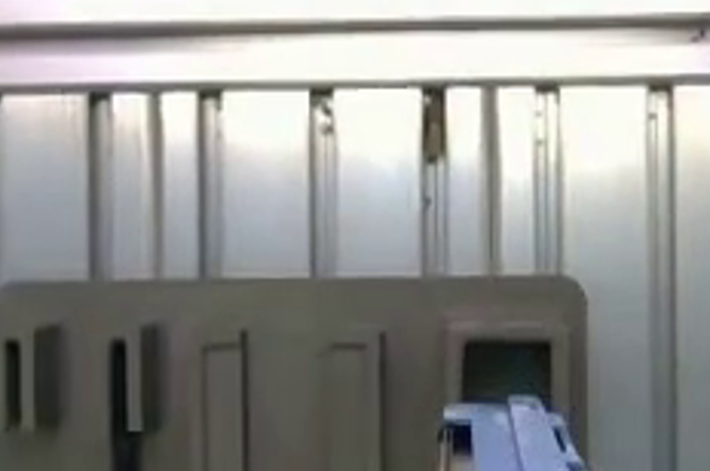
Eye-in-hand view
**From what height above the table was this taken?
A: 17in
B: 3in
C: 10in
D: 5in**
A

